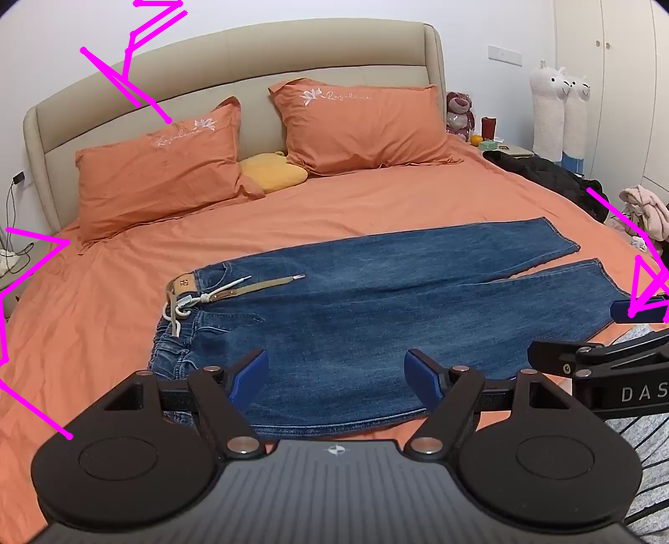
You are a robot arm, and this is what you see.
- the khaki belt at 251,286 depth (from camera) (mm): 594
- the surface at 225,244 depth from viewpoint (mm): 712
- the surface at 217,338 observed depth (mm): 469
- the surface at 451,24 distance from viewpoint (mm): 1223
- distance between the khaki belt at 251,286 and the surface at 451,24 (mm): 1750
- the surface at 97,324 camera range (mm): 537
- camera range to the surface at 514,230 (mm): 714
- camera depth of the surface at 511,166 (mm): 1046
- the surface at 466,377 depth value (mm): 92
